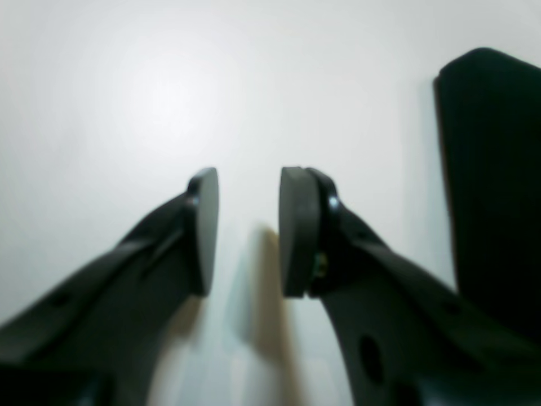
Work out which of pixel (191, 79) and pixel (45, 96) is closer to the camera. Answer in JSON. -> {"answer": "pixel (45, 96)"}
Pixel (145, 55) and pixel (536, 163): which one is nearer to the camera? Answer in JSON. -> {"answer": "pixel (145, 55)"}
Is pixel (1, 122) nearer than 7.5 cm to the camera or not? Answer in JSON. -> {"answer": false}
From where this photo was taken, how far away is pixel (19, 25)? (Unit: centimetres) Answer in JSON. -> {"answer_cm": 13.8}
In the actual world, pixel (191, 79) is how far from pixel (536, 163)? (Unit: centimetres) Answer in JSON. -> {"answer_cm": 21.3}
